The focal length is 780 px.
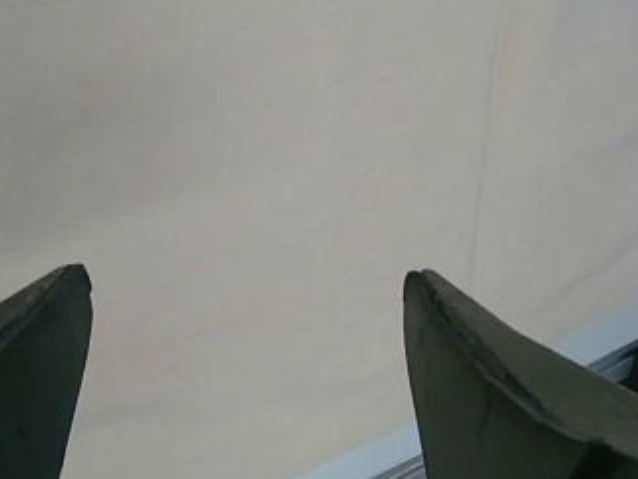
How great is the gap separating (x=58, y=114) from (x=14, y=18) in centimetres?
3.5

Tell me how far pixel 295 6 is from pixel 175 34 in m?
0.049

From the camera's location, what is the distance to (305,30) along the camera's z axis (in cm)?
29.5

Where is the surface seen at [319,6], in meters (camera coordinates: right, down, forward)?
(0.000, -0.089, 0.294)

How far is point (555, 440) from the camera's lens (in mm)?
74

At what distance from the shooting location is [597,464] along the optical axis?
6.5 centimetres

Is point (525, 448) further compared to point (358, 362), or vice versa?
point (358, 362)

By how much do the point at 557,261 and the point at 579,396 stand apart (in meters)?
0.402

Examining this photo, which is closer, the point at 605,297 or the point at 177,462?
the point at 177,462

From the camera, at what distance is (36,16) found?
0.236 meters

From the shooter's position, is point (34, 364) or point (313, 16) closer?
point (34, 364)

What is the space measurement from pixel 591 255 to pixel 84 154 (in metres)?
0.338

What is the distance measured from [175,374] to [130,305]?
48 mm

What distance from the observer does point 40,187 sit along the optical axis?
264 millimetres

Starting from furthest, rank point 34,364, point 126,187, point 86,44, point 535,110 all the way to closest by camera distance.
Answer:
1. point 535,110
2. point 126,187
3. point 86,44
4. point 34,364

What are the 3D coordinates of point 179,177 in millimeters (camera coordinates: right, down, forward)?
(-53, -24, 295)

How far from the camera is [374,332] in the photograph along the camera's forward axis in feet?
1.335

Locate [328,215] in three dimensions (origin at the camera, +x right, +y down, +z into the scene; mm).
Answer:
(4, -11, 348)

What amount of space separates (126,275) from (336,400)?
0.159m

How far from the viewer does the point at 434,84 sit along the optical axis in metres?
0.347

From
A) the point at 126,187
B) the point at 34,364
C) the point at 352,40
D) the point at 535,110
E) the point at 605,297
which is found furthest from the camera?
the point at 605,297

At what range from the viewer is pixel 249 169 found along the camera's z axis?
1.021 ft

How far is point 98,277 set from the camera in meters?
0.295
